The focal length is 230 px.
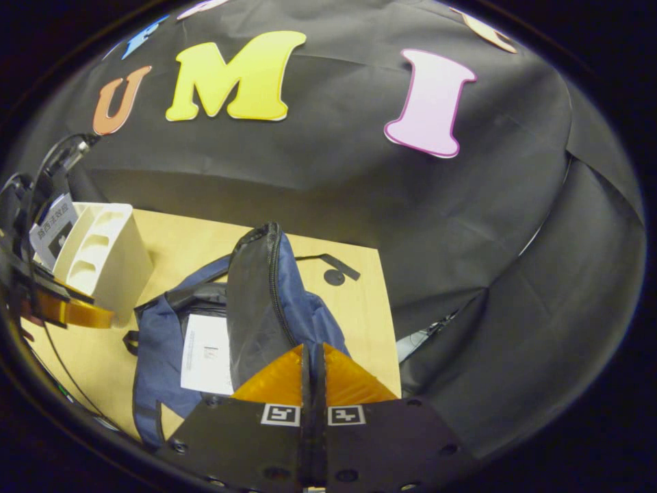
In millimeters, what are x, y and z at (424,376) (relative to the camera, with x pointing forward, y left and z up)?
(840, -484, -688)

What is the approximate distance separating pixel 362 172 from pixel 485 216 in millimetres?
357

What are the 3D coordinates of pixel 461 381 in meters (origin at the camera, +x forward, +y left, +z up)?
(0.591, -0.524, -0.549)

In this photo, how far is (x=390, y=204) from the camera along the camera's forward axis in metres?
0.548

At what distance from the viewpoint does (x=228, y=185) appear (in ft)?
1.792

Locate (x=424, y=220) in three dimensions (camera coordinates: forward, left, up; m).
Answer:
(0.562, -0.256, 0.082)

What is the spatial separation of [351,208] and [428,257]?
11.40 inches

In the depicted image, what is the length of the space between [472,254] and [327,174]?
490 mm

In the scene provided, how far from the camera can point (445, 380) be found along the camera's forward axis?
0.687 metres

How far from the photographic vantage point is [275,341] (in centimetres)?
14.0

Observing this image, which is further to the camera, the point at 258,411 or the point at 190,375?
the point at 190,375

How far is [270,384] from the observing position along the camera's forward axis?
0.085 m

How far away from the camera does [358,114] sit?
39.7 centimetres

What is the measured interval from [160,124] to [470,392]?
140.9cm

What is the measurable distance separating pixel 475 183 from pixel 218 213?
2.371 feet

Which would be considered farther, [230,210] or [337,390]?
[230,210]

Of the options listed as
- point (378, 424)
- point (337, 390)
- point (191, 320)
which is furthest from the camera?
point (191, 320)

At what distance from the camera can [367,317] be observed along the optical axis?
1.630 feet

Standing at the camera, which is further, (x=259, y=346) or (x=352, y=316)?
(x=352, y=316)

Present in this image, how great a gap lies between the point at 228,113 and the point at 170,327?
0.557 meters

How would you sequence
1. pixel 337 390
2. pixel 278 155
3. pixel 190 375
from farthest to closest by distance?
pixel 278 155 → pixel 190 375 → pixel 337 390

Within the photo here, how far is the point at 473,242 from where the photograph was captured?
560 mm

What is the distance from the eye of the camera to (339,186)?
52.7cm
